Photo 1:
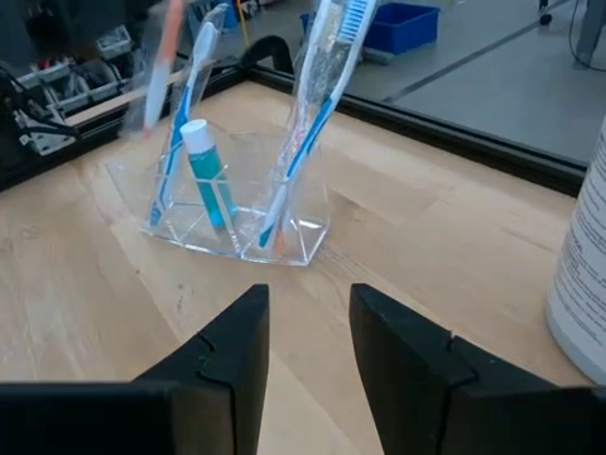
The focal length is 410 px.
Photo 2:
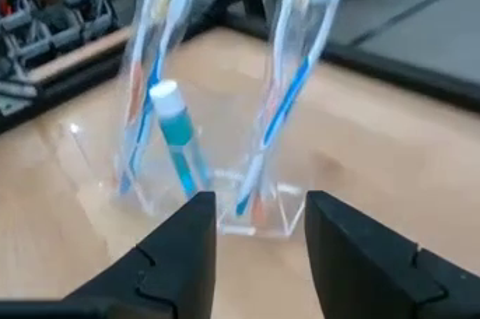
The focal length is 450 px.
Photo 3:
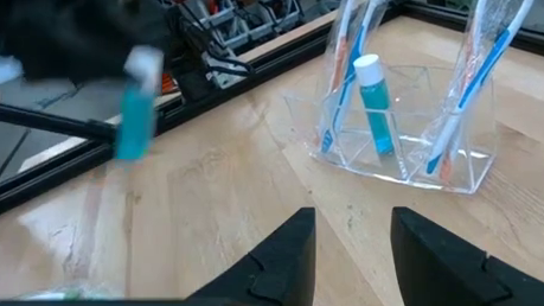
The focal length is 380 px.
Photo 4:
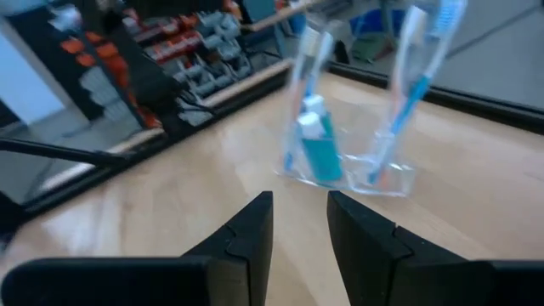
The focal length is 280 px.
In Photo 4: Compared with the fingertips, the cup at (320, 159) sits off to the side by 4.5 centimeters right.
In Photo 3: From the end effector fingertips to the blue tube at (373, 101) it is 23.0 centimeters.
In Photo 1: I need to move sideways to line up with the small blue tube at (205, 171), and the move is 6.4 centimeters left.
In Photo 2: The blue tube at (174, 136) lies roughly 24.2 centimeters from the fingertips.
